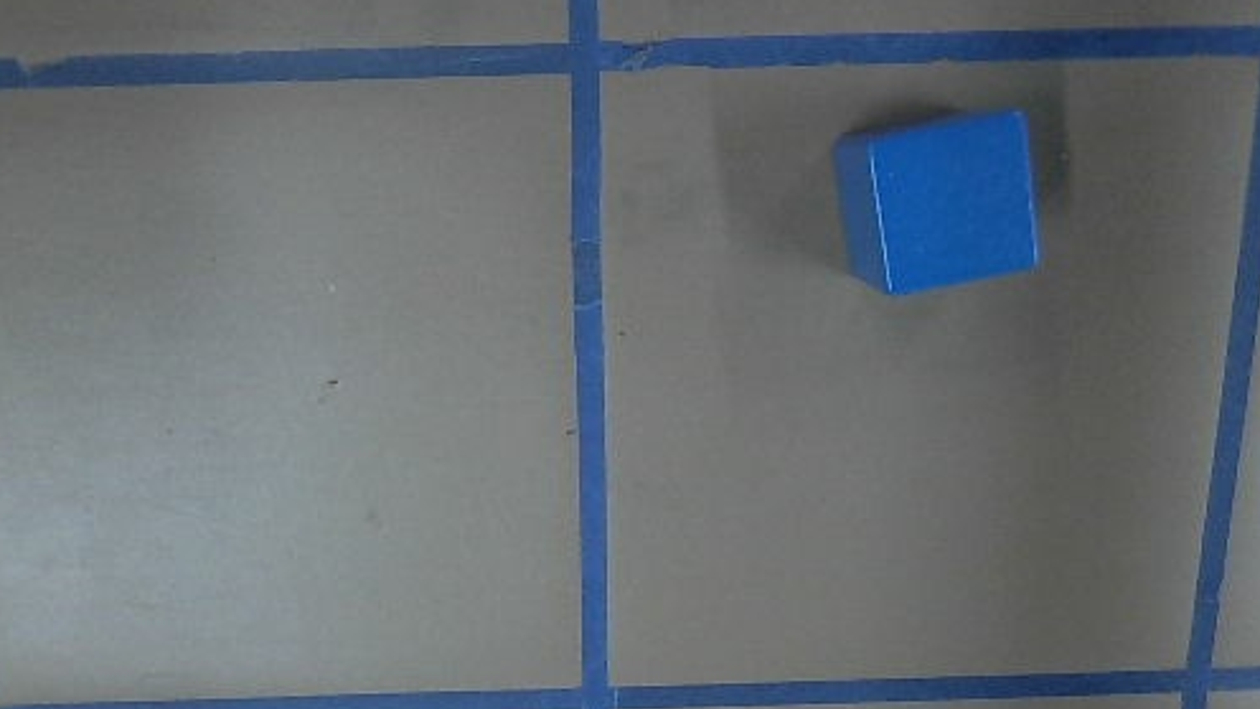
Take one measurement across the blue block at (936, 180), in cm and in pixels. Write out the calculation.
Actual span ≈ 4.8 cm
Endpoints: (928, 126), (952, 282)
Span in the image = sqrt((952 - 928)^2 + (282 - 126)^2) = 158 px
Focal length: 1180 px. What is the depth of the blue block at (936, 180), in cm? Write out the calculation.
Depth = focal length * actual span / span in the image = 1180 * 4.8 / 158 = 35.8 cm
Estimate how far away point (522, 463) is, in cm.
43.8
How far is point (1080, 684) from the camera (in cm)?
46.7
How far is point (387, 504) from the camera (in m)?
0.441
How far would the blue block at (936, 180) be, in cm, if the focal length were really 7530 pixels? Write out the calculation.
Depth = focal length * actual span / span in the image = 7530 * 4.8 / 158 = 228.8 cm
